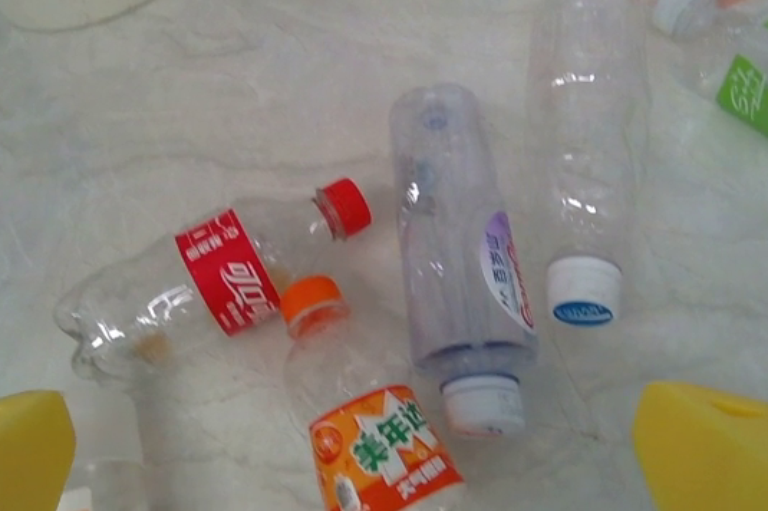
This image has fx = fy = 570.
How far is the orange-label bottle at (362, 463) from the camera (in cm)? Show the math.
True size ~ 4.5 cm
Endpoints: (321, 486), (430, 427)
Size in the image = sqrt((430 - 321)**2 + (486 - 427)**2) = 124 px
Depth = focal length * true size / size in the image = 570 * 4.5 / 124 = 20.7 cm
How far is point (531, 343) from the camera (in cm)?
23.3
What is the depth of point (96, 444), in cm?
27.8
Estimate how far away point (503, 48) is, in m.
0.40
